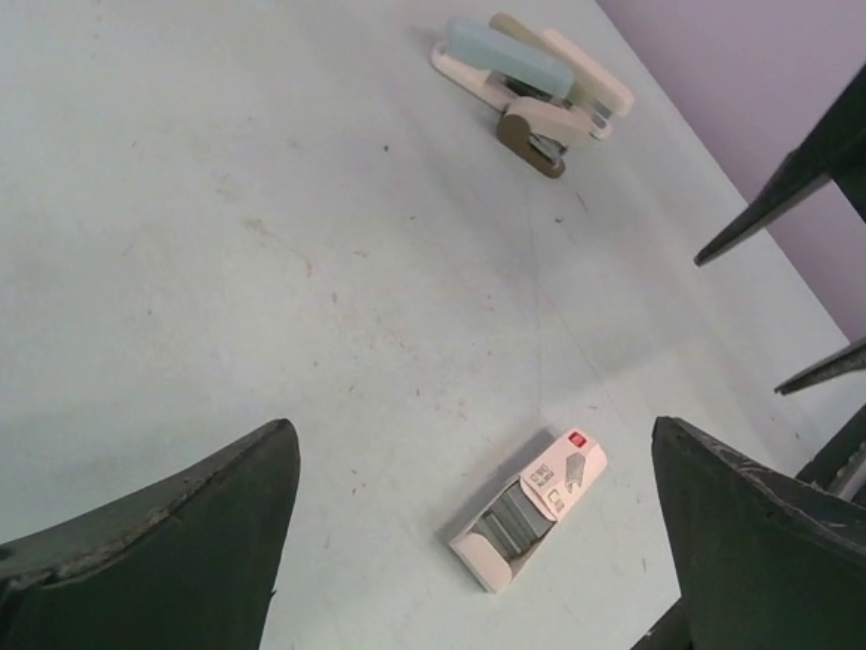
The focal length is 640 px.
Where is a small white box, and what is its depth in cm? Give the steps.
Pixel: (553, 481)
Edge pixels: (508, 484), (555, 529)
Apparent size = √((555 - 508)² + (529 - 484)²) = 65 px
Real size ≈ 3.1 cm
Depth = focal length · real size / apparent size = 640 · 3.1 / 65 = 30.5 cm
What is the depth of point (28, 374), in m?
0.222
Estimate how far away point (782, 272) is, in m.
0.683
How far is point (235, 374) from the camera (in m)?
0.266
